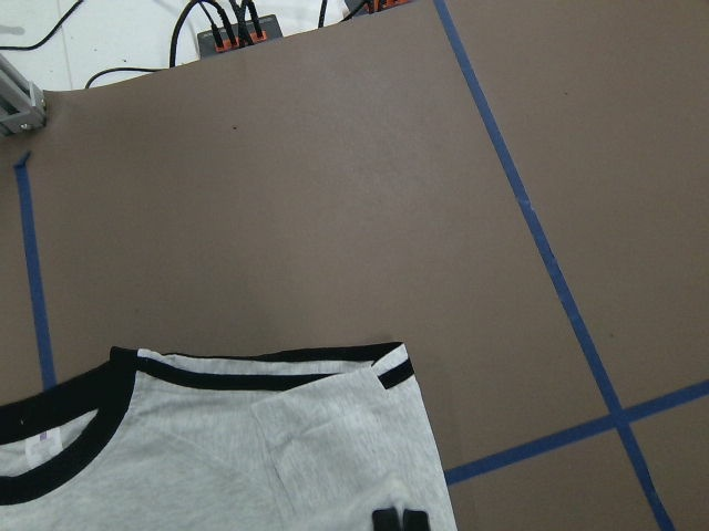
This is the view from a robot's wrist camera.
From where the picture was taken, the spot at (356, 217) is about 425 mm away.
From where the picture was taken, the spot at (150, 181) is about 438 mm away.
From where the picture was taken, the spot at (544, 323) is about 396 mm away.
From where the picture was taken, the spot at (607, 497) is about 357 mm away.
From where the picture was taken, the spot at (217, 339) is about 397 mm away.
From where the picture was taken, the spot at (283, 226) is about 424 mm away.
